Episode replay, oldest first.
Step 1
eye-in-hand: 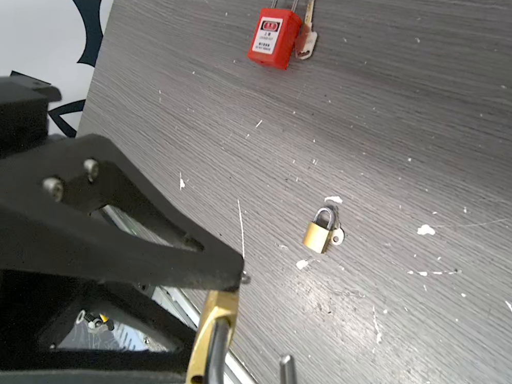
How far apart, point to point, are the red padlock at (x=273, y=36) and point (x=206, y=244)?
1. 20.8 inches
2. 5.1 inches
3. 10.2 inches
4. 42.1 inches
3.
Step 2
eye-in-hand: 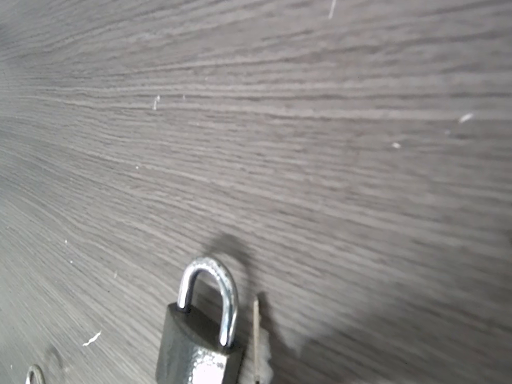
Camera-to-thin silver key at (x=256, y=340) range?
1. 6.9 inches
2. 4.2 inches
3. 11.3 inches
2.
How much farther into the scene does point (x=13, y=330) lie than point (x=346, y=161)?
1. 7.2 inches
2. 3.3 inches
1.
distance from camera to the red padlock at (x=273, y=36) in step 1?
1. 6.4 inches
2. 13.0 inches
2.
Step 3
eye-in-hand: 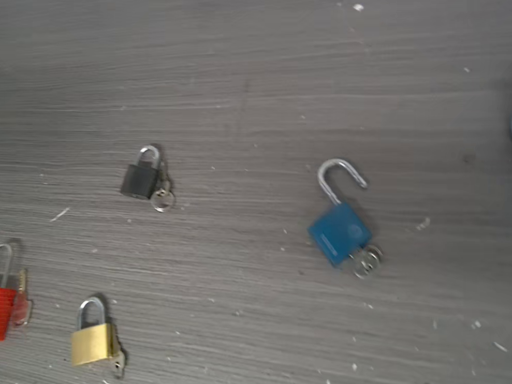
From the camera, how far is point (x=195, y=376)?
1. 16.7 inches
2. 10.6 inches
2.
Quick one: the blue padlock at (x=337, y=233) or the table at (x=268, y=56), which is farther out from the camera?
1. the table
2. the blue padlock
1.
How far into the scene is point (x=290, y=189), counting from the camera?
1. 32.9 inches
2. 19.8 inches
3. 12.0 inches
3.
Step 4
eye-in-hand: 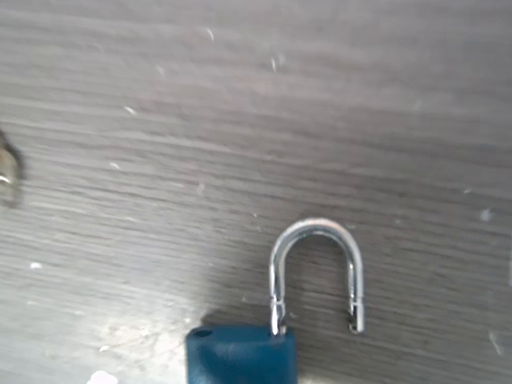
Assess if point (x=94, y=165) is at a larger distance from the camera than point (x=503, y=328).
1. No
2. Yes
2.
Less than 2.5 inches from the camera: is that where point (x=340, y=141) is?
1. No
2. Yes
1.
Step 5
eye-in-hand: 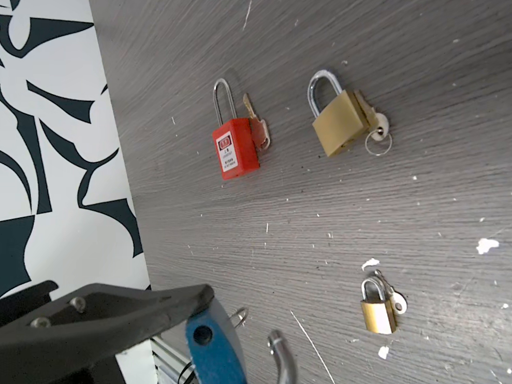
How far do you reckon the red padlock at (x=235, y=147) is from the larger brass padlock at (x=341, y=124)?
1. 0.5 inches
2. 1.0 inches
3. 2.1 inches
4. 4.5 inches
4.
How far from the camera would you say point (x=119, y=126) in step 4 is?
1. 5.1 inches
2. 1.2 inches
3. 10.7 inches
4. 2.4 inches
1.
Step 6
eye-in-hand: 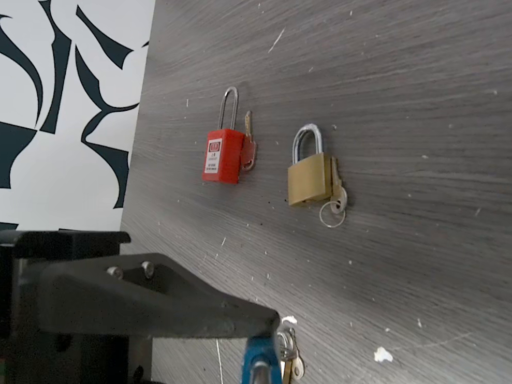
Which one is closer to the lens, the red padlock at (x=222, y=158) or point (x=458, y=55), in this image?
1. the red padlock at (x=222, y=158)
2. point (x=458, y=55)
2.
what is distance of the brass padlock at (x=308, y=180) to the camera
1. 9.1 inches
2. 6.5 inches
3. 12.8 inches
1.
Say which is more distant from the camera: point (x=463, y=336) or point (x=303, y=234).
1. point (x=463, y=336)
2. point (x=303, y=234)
2.
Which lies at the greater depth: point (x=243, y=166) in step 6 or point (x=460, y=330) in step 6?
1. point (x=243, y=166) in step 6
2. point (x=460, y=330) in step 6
1.
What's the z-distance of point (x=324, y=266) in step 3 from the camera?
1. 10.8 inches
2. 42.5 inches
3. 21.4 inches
1.
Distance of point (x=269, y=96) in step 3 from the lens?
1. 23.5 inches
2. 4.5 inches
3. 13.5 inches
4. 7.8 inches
3.
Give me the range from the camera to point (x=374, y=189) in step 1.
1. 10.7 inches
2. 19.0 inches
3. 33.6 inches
1.
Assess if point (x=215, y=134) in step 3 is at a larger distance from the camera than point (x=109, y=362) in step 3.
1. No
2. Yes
2.
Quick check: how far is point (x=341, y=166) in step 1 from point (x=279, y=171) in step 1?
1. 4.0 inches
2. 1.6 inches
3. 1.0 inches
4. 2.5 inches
4.
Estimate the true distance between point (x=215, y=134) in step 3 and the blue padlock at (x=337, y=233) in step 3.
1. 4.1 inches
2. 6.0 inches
2.
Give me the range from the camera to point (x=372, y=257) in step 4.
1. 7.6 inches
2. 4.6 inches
2.
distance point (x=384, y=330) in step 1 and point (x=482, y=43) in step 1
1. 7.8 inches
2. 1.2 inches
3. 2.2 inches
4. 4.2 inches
1.
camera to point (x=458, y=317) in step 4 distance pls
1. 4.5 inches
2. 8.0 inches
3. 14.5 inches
1.
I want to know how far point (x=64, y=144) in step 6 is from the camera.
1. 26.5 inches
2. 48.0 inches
1.
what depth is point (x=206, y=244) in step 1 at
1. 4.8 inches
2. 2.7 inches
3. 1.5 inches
1.
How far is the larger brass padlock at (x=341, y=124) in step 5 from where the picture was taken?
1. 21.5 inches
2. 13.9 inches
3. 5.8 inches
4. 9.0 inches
4.
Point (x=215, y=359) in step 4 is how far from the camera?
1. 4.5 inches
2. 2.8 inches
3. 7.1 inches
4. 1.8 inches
1.
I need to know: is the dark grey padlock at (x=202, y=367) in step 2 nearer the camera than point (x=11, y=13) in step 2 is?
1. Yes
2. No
1.
